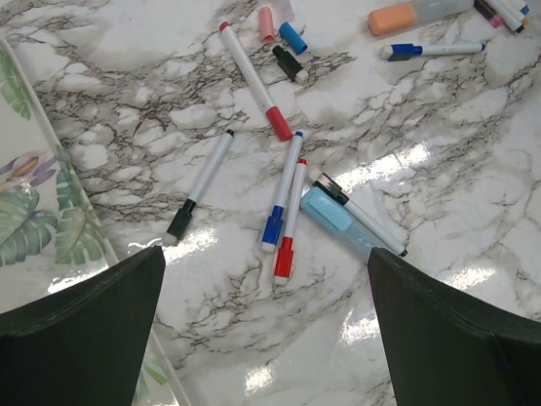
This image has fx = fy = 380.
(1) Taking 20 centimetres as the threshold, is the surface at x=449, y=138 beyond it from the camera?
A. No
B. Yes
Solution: B.
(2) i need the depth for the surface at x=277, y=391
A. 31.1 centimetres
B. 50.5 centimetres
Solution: A.
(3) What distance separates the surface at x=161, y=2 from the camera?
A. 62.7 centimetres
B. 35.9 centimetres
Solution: B.
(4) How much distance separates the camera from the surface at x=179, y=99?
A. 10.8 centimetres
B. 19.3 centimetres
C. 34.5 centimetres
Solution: C.
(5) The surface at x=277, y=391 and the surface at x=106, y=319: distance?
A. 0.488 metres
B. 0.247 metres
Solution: B.
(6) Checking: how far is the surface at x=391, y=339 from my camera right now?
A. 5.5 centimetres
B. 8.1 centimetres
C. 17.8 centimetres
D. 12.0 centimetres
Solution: D.
